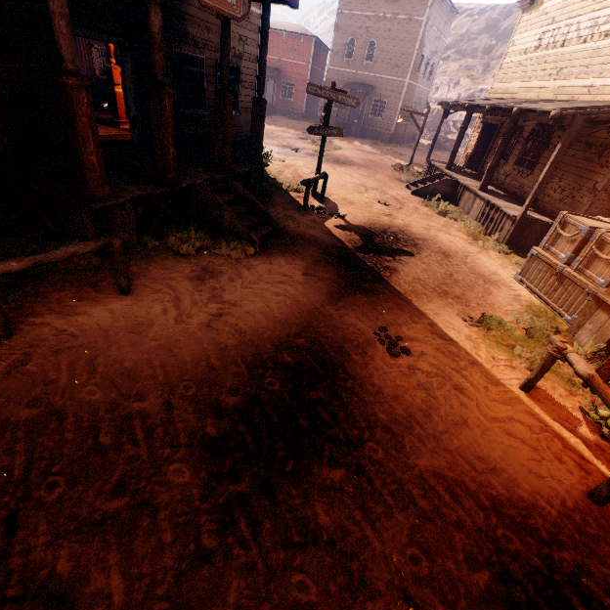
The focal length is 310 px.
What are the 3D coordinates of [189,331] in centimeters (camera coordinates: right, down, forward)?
(-166, 38, 446)

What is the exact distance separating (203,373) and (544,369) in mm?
4558

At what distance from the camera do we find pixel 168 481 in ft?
9.30

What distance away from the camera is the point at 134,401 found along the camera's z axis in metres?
3.42

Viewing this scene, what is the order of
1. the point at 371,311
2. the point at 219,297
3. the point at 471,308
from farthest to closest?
the point at 471,308 > the point at 371,311 > the point at 219,297

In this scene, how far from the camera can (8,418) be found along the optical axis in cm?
304

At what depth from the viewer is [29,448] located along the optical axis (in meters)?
2.86

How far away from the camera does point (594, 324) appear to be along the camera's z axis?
5.73 metres

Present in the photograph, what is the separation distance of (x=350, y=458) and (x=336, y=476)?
0.26 meters

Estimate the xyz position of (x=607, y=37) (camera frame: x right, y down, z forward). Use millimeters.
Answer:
(9299, -8224, 9620)

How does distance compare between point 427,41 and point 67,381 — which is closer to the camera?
point 67,381

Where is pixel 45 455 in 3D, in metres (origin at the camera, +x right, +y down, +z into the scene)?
(-2.35, 1.36, 2.83)

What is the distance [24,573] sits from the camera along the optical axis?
86.5 inches

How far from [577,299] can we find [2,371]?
30.9ft

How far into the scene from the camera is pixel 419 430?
3.72m

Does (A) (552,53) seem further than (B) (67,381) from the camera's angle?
Yes

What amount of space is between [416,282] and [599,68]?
389 inches

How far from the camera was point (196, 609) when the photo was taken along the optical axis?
2.20m

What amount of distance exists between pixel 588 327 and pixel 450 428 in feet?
13.7

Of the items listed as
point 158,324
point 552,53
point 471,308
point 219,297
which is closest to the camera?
point 158,324

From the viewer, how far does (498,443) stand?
12.4 ft

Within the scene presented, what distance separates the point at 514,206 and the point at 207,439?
11913mm

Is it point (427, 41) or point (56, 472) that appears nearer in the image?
point (56, 472)
